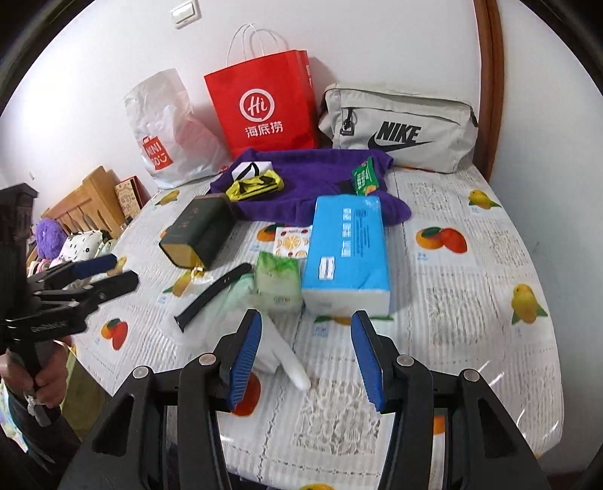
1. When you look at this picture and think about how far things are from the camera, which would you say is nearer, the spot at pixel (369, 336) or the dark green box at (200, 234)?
the spot at pixel (369, 336)
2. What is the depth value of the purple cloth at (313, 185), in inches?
17.2 in
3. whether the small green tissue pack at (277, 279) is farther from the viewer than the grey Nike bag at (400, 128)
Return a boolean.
false
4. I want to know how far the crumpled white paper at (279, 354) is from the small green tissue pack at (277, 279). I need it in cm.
8.7 cm
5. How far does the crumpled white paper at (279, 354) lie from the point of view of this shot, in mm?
218 mm
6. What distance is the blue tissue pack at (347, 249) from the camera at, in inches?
9.5 in
